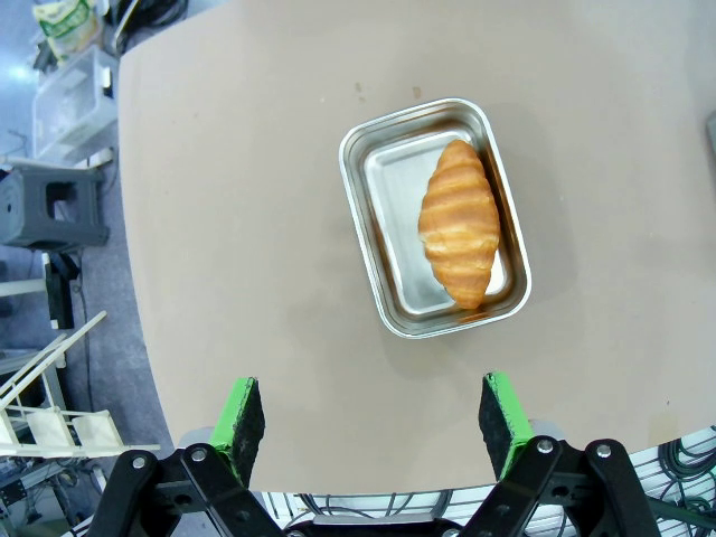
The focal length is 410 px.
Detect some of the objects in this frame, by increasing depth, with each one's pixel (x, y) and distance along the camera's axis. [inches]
1. croissant: [459, 225], 12.7 in
2. silver metal tray: [387, 162], 14.7 in
3. gray plastic stool: [28, 196], 44.3 in
4. green and white bag: [69, 26], 45.5 in
5. clear plastic bin: [77, 102], 58.7 in

